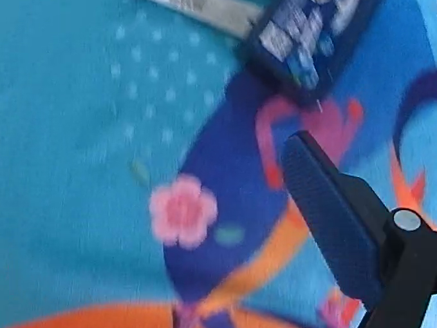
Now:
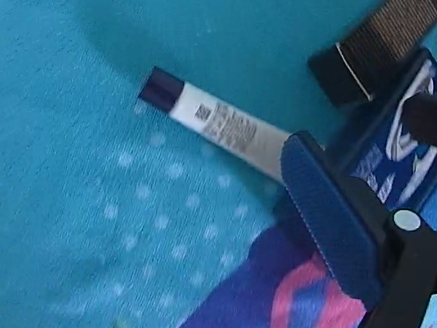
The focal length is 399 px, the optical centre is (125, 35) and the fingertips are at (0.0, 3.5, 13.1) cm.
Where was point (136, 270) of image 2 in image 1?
[141, 113]
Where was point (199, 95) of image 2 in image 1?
out of view
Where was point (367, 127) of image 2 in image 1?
out of view
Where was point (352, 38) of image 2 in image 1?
out of view
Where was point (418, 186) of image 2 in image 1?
[350, 19]
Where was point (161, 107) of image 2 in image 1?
out of view
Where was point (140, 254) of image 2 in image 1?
[141, 100]
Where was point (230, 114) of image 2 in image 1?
out of view
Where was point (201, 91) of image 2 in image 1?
out of view
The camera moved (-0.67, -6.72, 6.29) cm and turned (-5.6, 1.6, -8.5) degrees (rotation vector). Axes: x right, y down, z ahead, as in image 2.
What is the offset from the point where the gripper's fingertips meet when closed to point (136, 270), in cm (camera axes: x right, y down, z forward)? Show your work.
In image 1: (141, 113)
Lens distortion: too large to triangulate
Depth ≈ 12.8 cm
Right of the camera ≈ 0.4 cm
Down from the camera ≈ 8.6 cm
Offset = (right, down, depth) - fingertips = (0.4, 8.6, 12.8) - (0.0, 3.5, 13.1) = (0.4, 5.1, -0.3) cm
Is that point where the fingertips would close? no
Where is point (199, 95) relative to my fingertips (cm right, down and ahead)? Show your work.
In image 1: out of view, so can't triangulate
Depth ≈ 13.4 cm
Right of the camera = (x - centre x) · depth / focal length = (199 - 125) · 13.4 / 399 = 2.5 cm
Down from the camera = (y - centre y) · depth / focal length = (95 - 35) · 13.4 / 399 = 2.0 cm
Offset = (right, down, depth) - fingertips = (2.5, 2.0, 13.4) - (0.0, 3.5, 13.1) = (2.5, -1.5, 0.3) cm
Is that point where the fingertips would close? maybe
